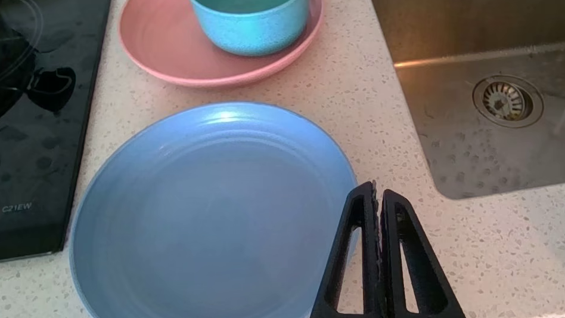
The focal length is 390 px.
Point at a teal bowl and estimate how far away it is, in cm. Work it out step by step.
Location: (252, 23)
Opposite edges: (200, 25), (305, 25)
Size in pixels = 305 - 200 = 105 px
Physical size ≈ 9.7 cm
Distance from the camera = focal length · physical size / size in pixels = 390 · 9.7 / 105 = 36.0 cm
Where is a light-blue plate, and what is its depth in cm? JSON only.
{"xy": [212, 204], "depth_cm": 30.7}
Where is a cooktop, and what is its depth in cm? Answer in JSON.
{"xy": [27, 35], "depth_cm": 40.2}
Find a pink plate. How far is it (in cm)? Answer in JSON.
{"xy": [170, 47], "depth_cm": 39.1}
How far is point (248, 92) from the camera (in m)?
0.369
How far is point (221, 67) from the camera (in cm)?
37.9
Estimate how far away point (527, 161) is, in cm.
60.7
